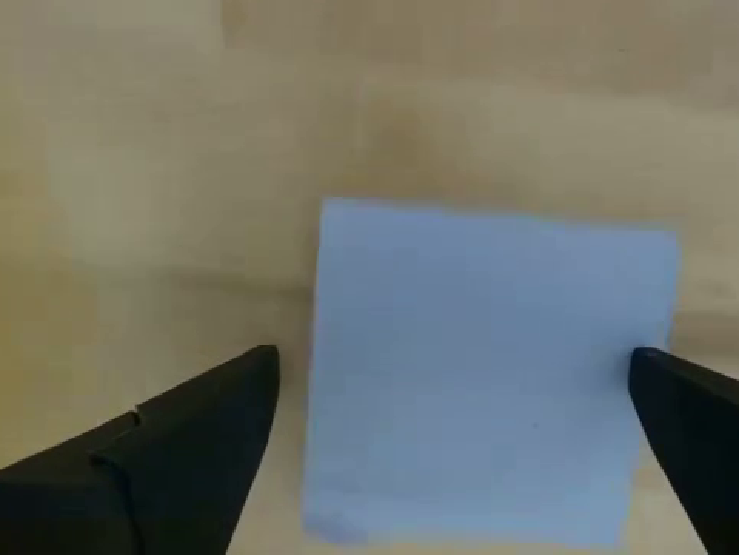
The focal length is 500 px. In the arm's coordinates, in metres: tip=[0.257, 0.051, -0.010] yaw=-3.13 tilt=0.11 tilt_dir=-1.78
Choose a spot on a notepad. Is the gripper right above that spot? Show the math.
Notepad: pixel (493, 375)
Going straight down, the gripper lands at: (461, 361)
Gap right in the picture ≈ 0.007 m
Gap up in the picture ≈ -0.003 m
Picture right, in the arm's axes = (cos(yaw), sin(yaw)) = (cos(-3.13), sin(-3.13)) = (-1.000, -0.012)
Picture up, in the arm's axes = (-sin(yaw), cos(yaw)) = (0.012, -1.000)
Move = gap right × picture right + gap up × picture up = 0.007 × (-1.000, -0.012) + (-0.003) × (0.012, -1.000) = (-0.007, 0.003) m
Goal = tip + move = (0.257, 0.051) + (-0.007, 0.003) = (0.250, 0.054) m
Length of the move = √((-0.007)² + 0.003²) = 0.008 m
Lined up (within 0.02 m)? 0.008 < 0.02, so yes
